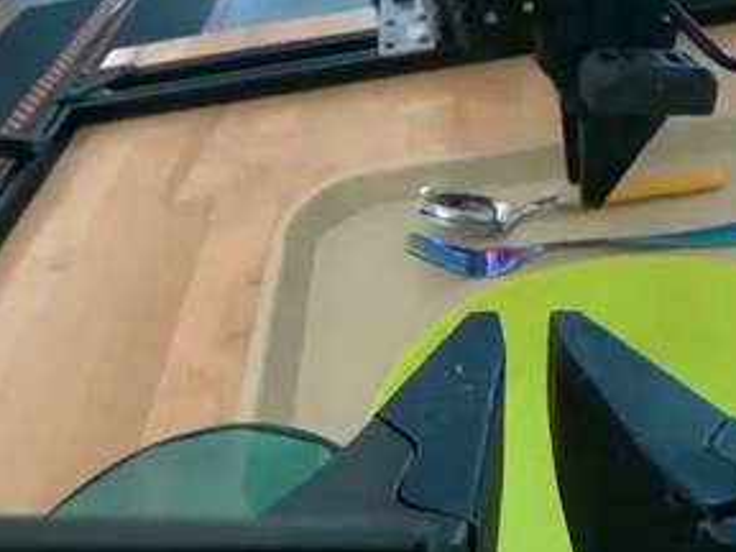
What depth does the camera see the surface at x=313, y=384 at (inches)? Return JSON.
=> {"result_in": 17.8}
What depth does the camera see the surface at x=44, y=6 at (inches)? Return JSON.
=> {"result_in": 156.2}
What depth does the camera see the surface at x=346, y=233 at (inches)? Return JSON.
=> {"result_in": 21.8}
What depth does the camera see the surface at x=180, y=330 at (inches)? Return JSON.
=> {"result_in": 20.2}
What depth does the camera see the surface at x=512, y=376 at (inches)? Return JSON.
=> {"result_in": 16.5}
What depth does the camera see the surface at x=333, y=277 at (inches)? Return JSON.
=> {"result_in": 20.5}
